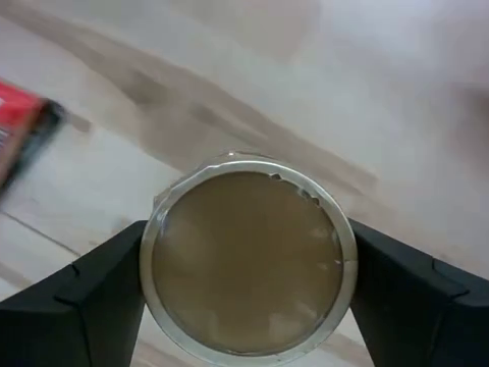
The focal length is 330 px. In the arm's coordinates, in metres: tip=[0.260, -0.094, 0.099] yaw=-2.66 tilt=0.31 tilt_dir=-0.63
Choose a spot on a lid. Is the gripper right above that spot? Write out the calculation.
Lid: at (250, 251)
Going straight down, the gripper lands at: (249, 238)
Gap right in the picture: about 0.001 m
Gap up in the picture: about 0.002 m
Picture right, in the arm's axes = (cos(yaw), sin(yaw)) = (cos(-2.66), sin(-2.66)) = (-0.886, -0.463)
Picture up, in the arm's axes = (-sin(yaw), cos(yaw)) = (0.463, -0.886)
Move = gap right * picture right + gap up * picture up = 0.001 * (-0.886, -0.463) + 0.002 * (0.463, -0.886) = (0.000, -0.002) m
New position = tip + move = (0.260, -0.094) + (0.000, -0.002) = (0.260, -0.096) m
Length of the move = sqrt(0.000^2 + (-0.002)^2) = 0.002 m
Lined up (within 0.02 m)? 0.002 < 0.02, so yes
